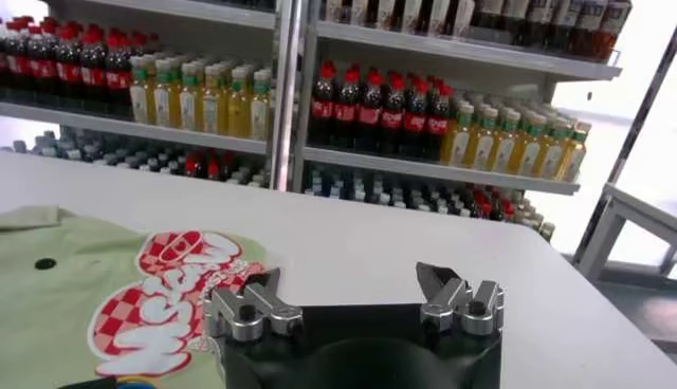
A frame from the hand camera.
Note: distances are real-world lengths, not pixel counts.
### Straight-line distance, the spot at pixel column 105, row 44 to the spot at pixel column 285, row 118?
Approximately 607 mm.

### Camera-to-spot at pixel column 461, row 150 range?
Approximately 1086 mm.

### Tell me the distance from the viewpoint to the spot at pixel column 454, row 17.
Approximately 994 mm.

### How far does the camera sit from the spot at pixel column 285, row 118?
Approximately 936 mm.

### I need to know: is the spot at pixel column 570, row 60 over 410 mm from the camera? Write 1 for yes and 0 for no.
1

